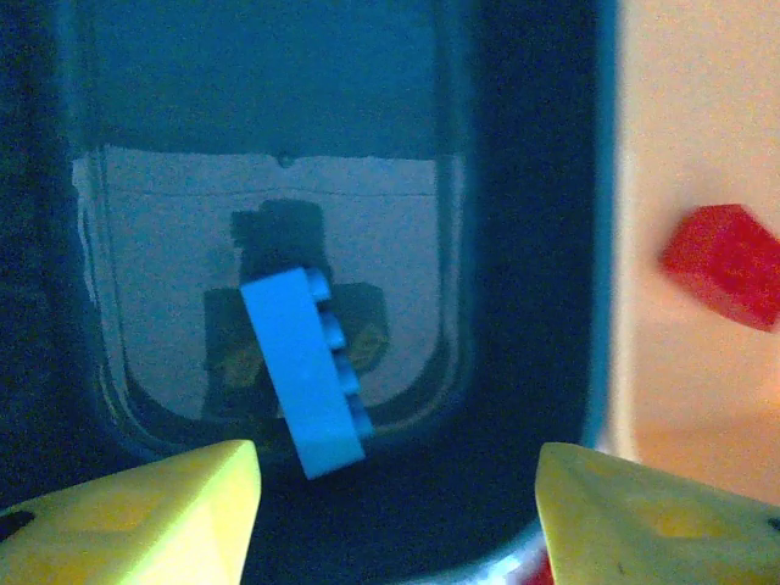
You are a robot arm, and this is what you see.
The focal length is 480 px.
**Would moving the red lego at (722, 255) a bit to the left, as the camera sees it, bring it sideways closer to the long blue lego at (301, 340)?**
Yes.

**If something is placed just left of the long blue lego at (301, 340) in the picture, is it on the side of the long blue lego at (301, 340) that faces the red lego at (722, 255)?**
No.

